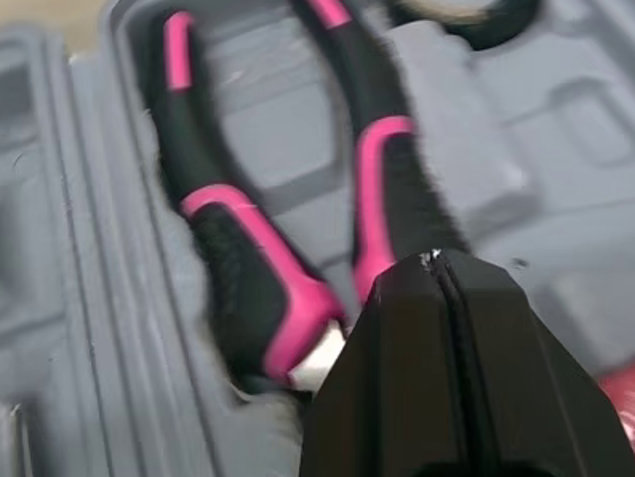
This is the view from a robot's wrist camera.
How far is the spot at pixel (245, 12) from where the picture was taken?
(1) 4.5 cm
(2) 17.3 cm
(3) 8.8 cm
2

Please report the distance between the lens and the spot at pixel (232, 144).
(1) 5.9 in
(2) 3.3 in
1

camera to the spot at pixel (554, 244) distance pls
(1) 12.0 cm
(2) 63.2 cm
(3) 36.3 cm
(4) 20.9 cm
1

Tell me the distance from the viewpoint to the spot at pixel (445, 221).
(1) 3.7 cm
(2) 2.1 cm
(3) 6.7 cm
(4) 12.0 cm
4

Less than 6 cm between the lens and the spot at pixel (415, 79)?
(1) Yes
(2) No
2

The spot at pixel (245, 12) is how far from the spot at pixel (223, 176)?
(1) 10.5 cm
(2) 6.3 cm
2

